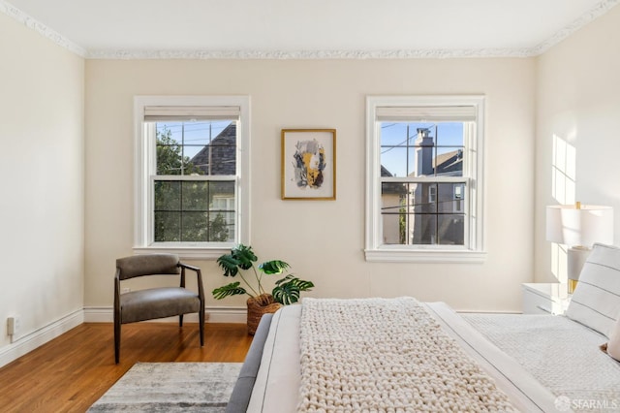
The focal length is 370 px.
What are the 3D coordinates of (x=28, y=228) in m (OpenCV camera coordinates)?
(-2.27, 0.18, 3.01)

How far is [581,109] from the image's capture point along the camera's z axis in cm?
296

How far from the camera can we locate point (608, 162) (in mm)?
2676

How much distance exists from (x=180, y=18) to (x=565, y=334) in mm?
3299

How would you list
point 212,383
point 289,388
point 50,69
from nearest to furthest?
point 289,388 → point 212,383 → point 50,69

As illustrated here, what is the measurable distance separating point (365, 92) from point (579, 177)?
1.96 meters

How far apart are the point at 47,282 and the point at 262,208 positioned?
197cm

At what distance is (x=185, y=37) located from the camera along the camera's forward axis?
3320 mm

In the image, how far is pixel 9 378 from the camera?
102 inches

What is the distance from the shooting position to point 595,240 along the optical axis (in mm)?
2436

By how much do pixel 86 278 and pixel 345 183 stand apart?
2.76 m

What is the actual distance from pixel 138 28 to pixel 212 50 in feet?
2.26

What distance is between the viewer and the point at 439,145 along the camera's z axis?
3742 mm

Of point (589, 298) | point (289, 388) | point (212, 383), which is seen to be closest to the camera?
point (289, 388)

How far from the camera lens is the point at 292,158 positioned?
144 inches

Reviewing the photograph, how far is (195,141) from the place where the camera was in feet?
12.5

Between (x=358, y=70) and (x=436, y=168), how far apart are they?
48.8 inches

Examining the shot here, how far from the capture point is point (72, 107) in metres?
3.51

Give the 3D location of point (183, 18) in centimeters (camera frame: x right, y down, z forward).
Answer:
(-102, -151, 299)

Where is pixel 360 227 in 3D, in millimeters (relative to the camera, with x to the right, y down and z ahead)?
(502, 206, 3672)

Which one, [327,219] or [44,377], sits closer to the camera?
[44,377]

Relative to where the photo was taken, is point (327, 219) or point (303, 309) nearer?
point (303, 309)

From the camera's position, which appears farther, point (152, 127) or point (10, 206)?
point (152, 127)
